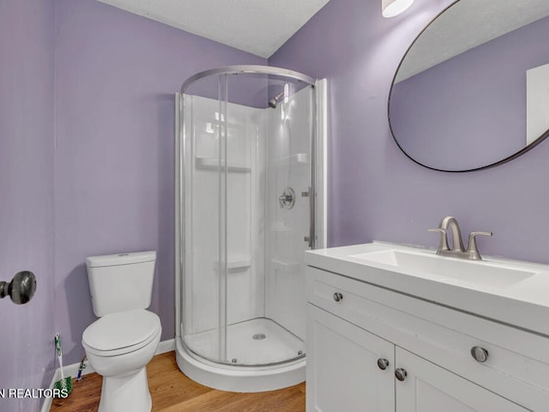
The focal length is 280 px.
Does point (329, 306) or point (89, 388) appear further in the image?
point (89, 388)

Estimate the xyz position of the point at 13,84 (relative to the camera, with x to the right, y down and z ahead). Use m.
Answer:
(-0.95, -0.44, 1.08)

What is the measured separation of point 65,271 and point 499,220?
7.87 feet

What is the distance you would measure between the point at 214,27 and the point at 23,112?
1.52 meters

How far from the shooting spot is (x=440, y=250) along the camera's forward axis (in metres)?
1.16

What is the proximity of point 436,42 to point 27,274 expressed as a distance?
165cm

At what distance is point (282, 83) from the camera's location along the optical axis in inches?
73.7

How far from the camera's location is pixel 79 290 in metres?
1.95

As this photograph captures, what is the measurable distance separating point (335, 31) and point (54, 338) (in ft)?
8.69

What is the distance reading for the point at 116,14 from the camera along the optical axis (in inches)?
80.7

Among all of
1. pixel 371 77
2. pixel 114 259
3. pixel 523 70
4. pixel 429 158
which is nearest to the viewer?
pixel 523 70

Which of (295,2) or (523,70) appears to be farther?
(295,2)

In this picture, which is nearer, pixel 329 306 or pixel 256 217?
pixel 329 306

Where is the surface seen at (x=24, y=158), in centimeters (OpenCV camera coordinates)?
(-103, -20, 123)

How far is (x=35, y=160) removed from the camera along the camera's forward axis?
4.58 feet

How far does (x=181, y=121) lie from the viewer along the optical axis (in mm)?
2093

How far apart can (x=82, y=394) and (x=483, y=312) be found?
2122 mm

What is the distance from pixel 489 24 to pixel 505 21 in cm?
6

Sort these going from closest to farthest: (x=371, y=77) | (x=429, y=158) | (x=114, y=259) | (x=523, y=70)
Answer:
(x=523, y=70) < (x=429, y=158) < (x=371, y=77) < (x=114, y=259)

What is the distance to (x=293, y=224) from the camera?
1.94 meters

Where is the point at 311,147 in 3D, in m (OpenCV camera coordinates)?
(0.25, -0.39, 1.90)

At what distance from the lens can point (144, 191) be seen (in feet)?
6.99

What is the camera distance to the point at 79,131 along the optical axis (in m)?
1.93
